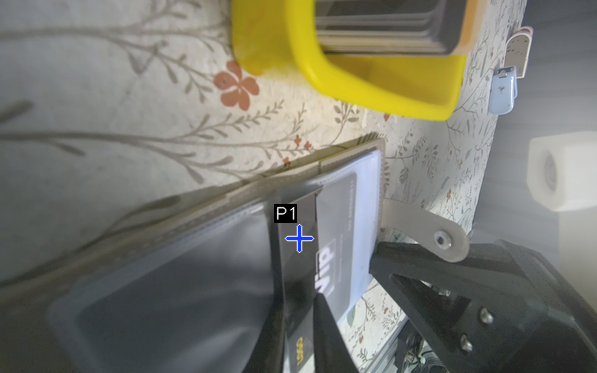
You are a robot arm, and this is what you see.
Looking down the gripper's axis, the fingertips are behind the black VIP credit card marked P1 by 9 millimetres.
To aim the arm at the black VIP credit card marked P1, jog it 1 millimetre right and 30 millimetres up.
